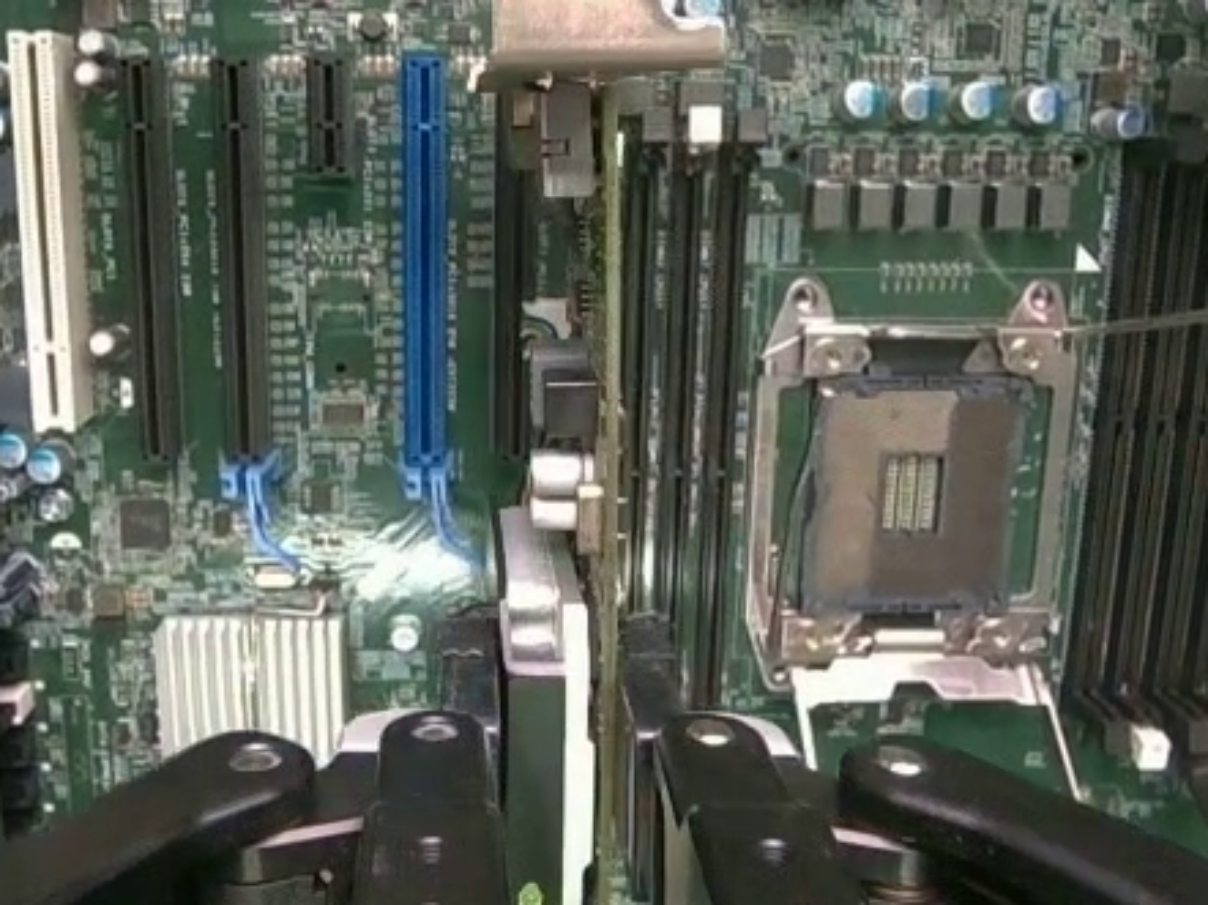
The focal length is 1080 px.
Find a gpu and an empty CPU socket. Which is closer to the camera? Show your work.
Gpu: pixel (550, 654), depth: about 13.2 cm
Empty CPU socket: pixel (919, 477), depth: about 25.7 cm
Depths: 13.2 < 25.7
Answer: gpu
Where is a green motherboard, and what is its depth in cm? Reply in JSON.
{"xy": [323, 282], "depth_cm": 24.6}
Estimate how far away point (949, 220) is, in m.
0.24
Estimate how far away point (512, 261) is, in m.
0.24
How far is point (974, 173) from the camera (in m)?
0.24
